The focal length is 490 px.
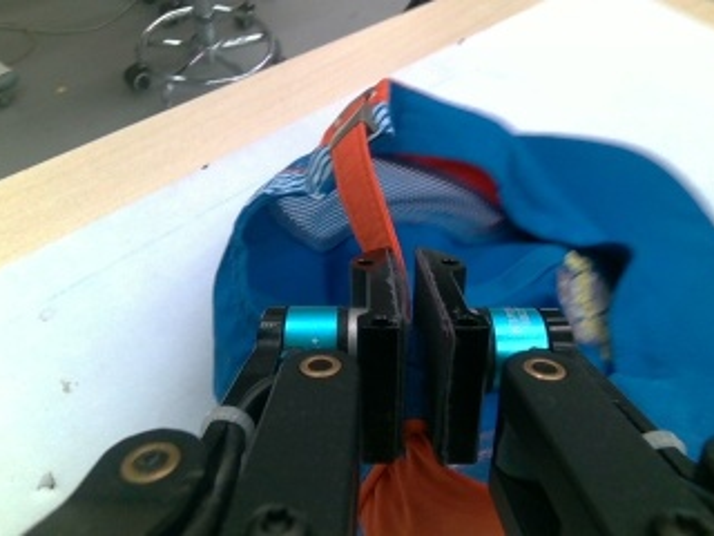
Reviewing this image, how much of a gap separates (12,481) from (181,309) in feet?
0.255

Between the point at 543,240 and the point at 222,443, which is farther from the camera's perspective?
the point at 543,240

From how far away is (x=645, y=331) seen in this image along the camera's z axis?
0.199 metres

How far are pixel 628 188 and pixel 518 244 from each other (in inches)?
2.94

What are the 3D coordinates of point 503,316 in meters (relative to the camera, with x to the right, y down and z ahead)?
(0.026, 0.008, 0.085)

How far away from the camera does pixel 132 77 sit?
1204 mm

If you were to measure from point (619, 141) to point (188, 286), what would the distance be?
25.6 centimetres

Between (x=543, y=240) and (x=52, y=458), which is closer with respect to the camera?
(x=52, y=458)

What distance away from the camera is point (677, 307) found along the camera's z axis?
0.209 metres

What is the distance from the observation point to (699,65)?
34.7 centimetres

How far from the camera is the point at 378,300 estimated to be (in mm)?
90

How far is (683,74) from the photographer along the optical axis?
338mm

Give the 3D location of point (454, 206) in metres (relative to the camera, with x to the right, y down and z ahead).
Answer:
(0.042, -0.026, 0.209)

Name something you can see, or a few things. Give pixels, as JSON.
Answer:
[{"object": "orange strap", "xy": [369, 188]}]

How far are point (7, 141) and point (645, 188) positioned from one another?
1.295 m

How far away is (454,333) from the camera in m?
0.080

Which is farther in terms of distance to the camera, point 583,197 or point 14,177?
point 14,177

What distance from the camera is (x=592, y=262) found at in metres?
0.210
